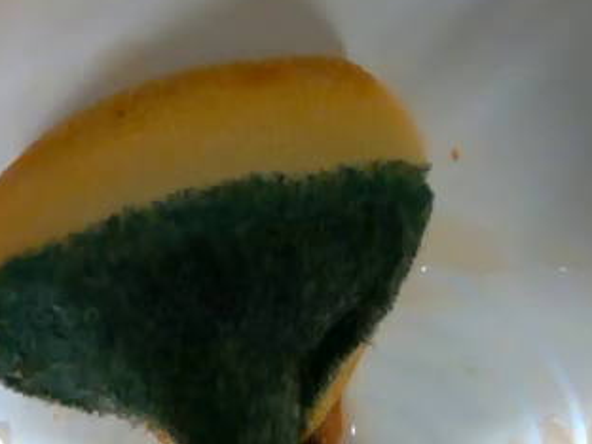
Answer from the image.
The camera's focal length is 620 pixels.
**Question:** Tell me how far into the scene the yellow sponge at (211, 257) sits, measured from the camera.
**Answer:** approx. 67 millimetres

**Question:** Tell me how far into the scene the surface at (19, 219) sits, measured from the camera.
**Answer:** approx. 70 millimetres

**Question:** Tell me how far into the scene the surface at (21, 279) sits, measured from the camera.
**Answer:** approx. 68 millimetres

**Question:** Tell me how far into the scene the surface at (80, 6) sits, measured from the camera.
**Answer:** approx. 67 millimetres

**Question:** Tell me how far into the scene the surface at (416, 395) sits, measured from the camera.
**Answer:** approx. 89 millimetres

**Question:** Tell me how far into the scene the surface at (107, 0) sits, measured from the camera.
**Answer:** approx. 68 millimetres

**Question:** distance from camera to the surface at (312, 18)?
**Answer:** approx. 75 millimetres

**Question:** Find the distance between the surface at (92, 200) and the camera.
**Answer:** approx. 70 millimetres

